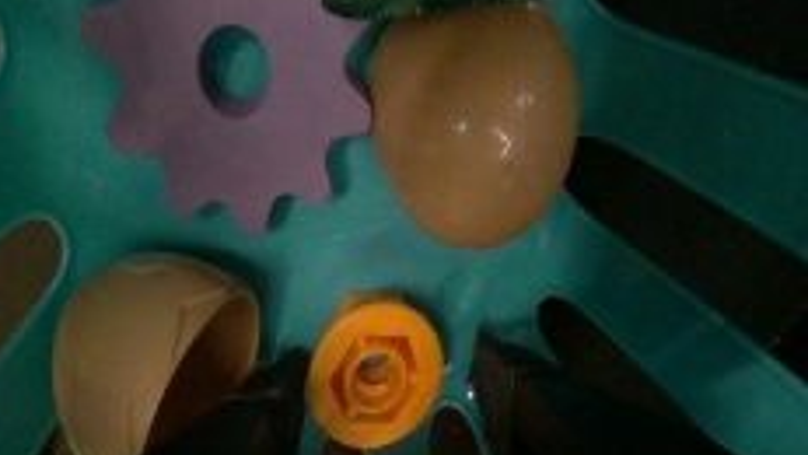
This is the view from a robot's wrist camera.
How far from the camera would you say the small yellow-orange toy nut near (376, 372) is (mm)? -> 140 millimetres
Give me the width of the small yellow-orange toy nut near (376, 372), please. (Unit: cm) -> 3.0 centimetres
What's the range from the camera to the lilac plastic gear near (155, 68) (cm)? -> 10.2 centimetres
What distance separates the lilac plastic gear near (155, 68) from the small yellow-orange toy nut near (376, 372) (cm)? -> 7.3 centimetres
